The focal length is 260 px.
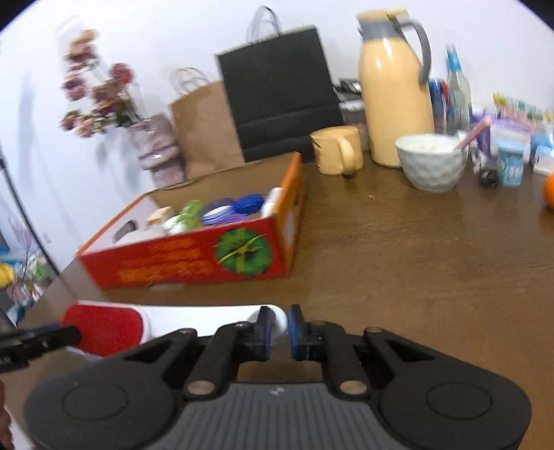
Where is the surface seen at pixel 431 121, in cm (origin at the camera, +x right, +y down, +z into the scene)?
(28.8, -20.3, 40.1)

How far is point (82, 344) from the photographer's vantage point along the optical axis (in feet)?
0.529

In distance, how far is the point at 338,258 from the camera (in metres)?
0.265

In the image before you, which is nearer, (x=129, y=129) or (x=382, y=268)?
(x=382, y=268)

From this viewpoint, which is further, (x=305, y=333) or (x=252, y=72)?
(x=252, y=72)

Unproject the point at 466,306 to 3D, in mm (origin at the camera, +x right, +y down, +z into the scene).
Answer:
(156, 62, 163)

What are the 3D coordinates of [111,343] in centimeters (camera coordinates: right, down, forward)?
(-12.9, 8.8, 15.5)

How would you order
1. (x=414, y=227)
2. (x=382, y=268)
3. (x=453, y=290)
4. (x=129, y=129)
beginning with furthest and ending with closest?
(x=129, y=129) > (x=414, y=227) > (x=382, y=268) > (x=453, y=290)

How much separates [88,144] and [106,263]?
0.872 m

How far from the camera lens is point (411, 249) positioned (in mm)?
244

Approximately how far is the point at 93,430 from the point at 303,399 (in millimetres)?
47

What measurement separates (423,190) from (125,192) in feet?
3.340

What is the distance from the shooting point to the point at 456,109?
19.65 inches

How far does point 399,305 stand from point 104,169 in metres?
1.108

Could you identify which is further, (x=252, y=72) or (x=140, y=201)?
(x=252, y=72)

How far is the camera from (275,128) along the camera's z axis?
0.588m

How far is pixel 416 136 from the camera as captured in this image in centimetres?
37.8

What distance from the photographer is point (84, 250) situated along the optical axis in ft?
1.082

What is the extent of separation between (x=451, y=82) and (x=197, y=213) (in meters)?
0.691

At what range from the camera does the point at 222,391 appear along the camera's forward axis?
2.05 inches

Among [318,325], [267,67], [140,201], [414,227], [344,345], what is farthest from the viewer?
[267,67]

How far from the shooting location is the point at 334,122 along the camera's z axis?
1.802 ft

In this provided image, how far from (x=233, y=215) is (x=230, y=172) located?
8.1cm
